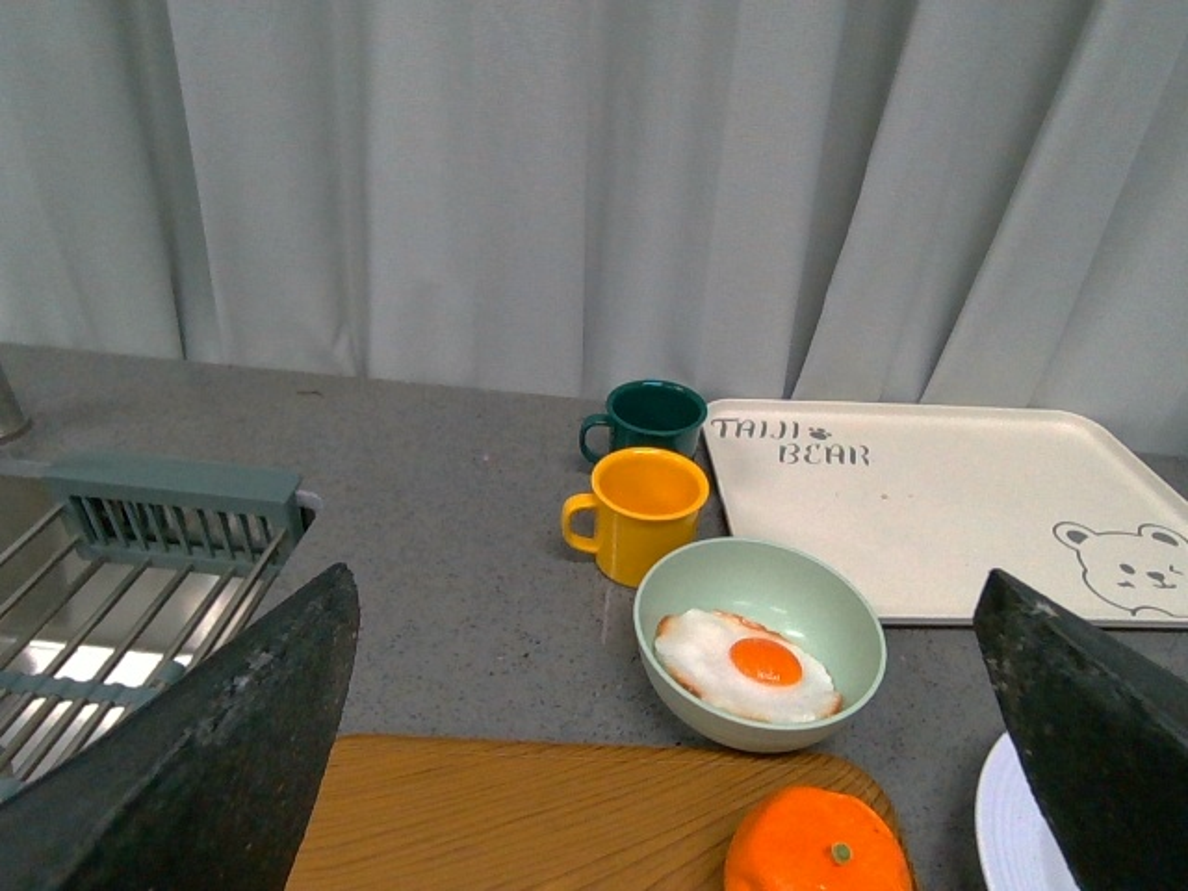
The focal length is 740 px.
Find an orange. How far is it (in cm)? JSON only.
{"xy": [810, 836], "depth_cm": 28.8}
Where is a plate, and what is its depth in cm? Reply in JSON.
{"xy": [1021, 864], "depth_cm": 32.5}
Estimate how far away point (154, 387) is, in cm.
68.7
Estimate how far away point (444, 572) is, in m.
0.496
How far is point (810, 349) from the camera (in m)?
0.647
